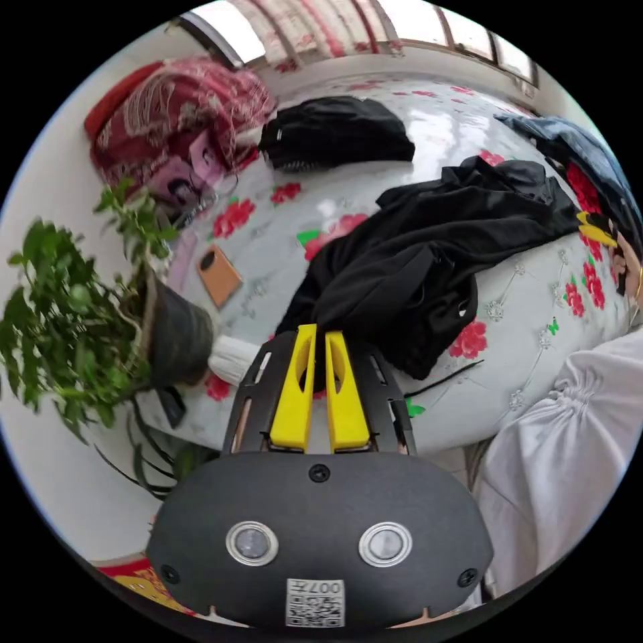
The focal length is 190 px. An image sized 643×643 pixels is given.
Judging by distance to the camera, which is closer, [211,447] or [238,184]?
[211,447]

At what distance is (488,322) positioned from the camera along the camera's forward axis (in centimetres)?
22.3

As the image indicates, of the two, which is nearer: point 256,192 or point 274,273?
point 274,273

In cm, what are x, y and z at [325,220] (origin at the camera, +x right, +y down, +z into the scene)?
(0.2, -20.4, 33.0)

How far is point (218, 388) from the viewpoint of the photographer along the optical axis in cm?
31.8

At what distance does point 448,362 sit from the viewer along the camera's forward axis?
23.0 cm

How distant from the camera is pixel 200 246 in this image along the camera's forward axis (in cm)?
43.2

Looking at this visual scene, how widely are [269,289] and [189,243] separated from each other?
0.333 m

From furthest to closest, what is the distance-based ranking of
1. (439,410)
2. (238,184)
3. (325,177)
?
(238,184)
(325,177)
(439,410)

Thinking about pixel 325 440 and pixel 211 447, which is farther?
pixel 211 447

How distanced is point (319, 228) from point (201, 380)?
0.374 meters

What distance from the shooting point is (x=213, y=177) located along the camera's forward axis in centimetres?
46.9

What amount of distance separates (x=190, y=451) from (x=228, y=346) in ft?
1.136

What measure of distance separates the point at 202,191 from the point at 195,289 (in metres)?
0.398

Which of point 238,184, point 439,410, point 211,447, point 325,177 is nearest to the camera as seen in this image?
point 439,410

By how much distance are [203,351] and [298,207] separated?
34.6 centimetres

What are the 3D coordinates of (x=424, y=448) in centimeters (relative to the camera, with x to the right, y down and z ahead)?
(14.1, 17.1, 21.1)

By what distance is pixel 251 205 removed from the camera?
1.328 ft

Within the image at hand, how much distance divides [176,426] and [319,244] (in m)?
0.516

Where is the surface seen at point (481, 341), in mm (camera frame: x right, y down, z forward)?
(231, 21, 221)

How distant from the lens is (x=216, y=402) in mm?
312

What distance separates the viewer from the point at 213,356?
287mm

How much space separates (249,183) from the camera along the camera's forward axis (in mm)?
440
